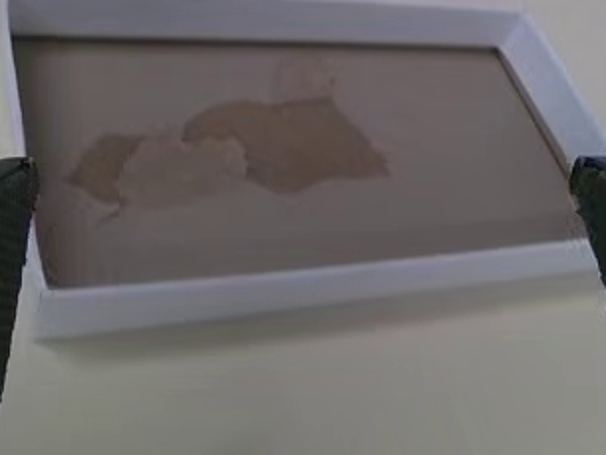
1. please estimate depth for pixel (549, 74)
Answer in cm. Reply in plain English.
Along the camera's viewing axis, pixel (549, 74) is 27.0 centimeters out.
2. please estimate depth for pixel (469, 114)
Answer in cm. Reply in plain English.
Along the camera's viewing axis, pixel (469, 114) is 25.3 centimeters out.
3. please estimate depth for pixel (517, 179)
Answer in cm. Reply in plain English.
Along the camera's viewing axis, pixel (517, 179) is 24.4 centimeters out.
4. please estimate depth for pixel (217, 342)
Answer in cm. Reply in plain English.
Along the camera's viewing axis, pixel (217, 342) is 18.0 centimeters out.
